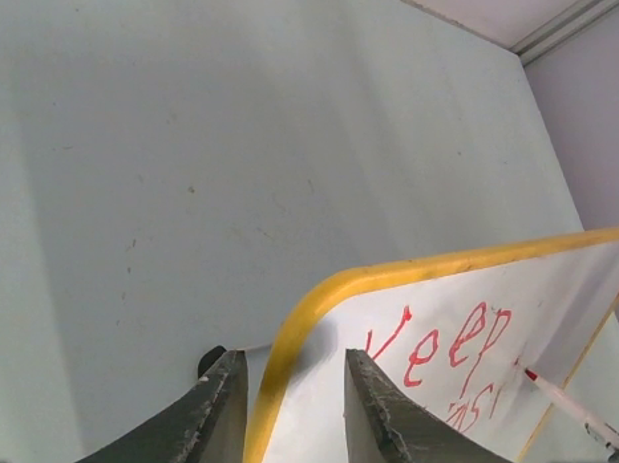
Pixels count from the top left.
**Distance between end-effector fingertips and the slim white red-tipped marker pen seen at (599,430)?**
The gap from the gripper tips to the slim white red-tipped marker pen seen at (599,430) is around 207 millimeters.

